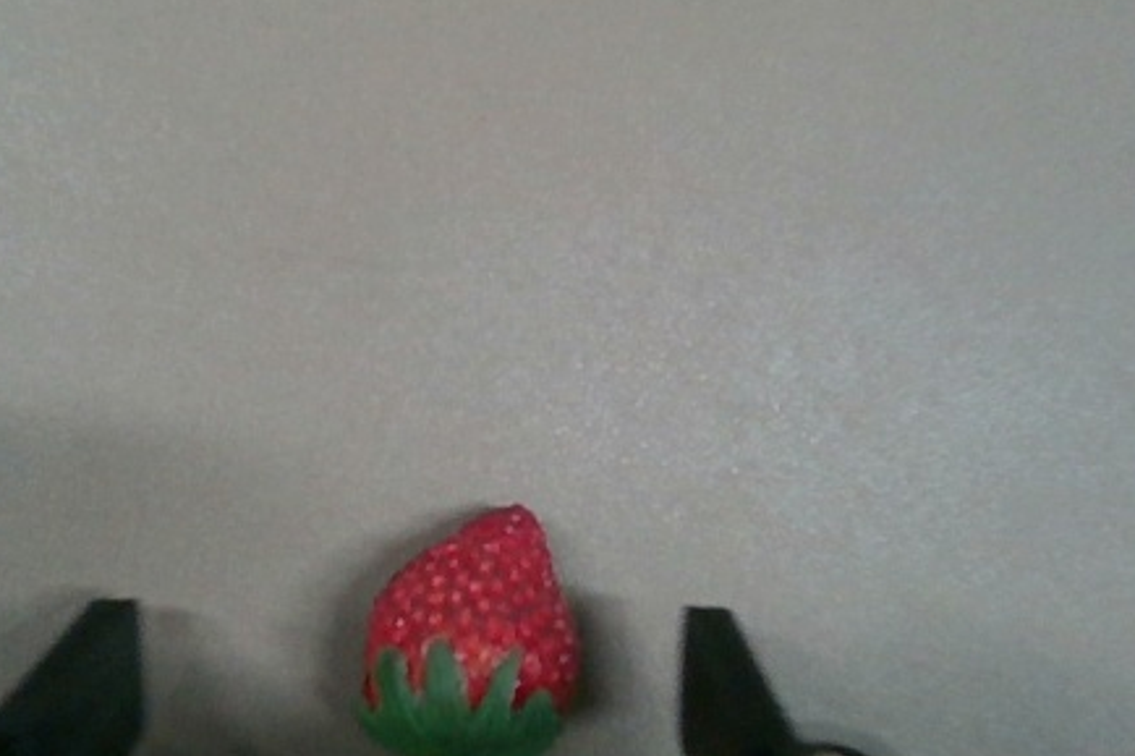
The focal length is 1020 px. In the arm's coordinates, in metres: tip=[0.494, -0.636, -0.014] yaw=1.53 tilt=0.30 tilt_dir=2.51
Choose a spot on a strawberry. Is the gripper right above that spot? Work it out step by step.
Strawberry: pixel (472, 655)
Spot straight below the gripper: (412, 671)
Error right in the image ≈ 0.005 m
Error up in the image ≈ 0.008 m
Image right, in the arm's axes = (cos(yaw), sin(yaw)) = (cos(1.53), sin(1.53)) = (0.041, 0.999)
Image up, in the arm's axes = (-sin(yaw), cos(yaw)) = (-0.999, 0.041)
Move = error right * image right + error up * image up = 0.005 * (0.041, 0.999) + 0.008 * (-0.999, 0.041) = (-0.008, 0.005) m
Target = tip + move = (0.494, -0.636) + (-0.008, 0.005) = (0.486, -0.631) m
Distance to move = sqrt((-0.008)^2 + 0.005^2) = 0.009 m
Lined up (within 0.02 m)? 0.009 < 0.02, so yes
